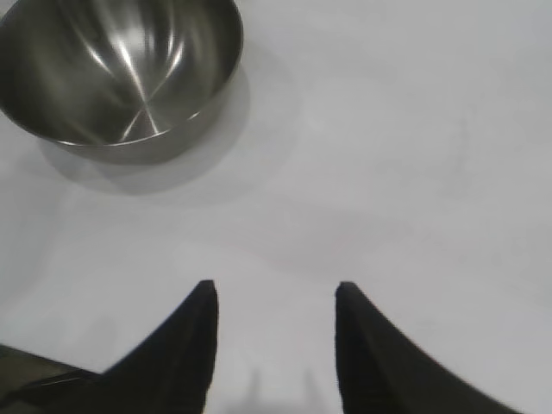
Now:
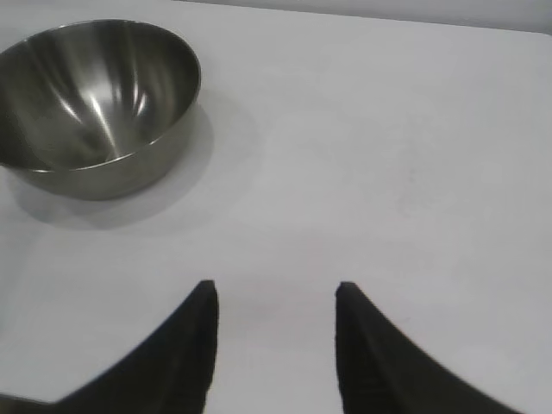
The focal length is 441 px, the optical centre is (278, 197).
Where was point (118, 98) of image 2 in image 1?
[151, 46]
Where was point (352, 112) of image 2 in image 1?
[402, 84]
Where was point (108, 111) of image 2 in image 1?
[138, 60]
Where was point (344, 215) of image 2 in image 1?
[379, 207]
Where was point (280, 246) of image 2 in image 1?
[309, 235]
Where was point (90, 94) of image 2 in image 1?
[120, 39]
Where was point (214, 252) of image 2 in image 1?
[241, 234]
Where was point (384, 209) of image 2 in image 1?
[422, 205]
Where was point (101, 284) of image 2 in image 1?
[127, 256]
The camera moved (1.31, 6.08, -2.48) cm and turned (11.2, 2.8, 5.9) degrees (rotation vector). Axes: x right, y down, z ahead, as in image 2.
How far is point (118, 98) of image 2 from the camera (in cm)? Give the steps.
Same point in image 1: (151, 46)
Lens distortion: small
Corrected for the turn = (151, 46) rotated by (-11.2, -2.8, -5.9) degrees = (123, 150)
Disparity in y = 150 − 98 = 52 px
Pixels from centre = 150 − 197 = -47 px
Depth = (focal length × move down − pixels from centre × move ahead) / disparity = (441 × 6.08 − (-47) × (-2.48)) / 52 = (2681.28 − 116.56) / 52 = 2564.72 / 52 = 49.3 cm
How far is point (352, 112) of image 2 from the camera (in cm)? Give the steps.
Same point in image 1: (402, 84)
Lens distortion: small
Corrected for the turn = (402, 84) rotated by (-11.2, -2.8, -5.9) degrees = (368, 163)
Disparity in y = 163 − 112 = 51 px
Pixels from centre = 163 − 197 = -34 px
Depth = (focal length × move down − pixels from centre × move ahead) / disparity = (441 × 6.08 − (-34) × (-2.48)) / 51 = (2681.28 − 84.32) / 51 = 2596.96 / 51 = 50.9 cm
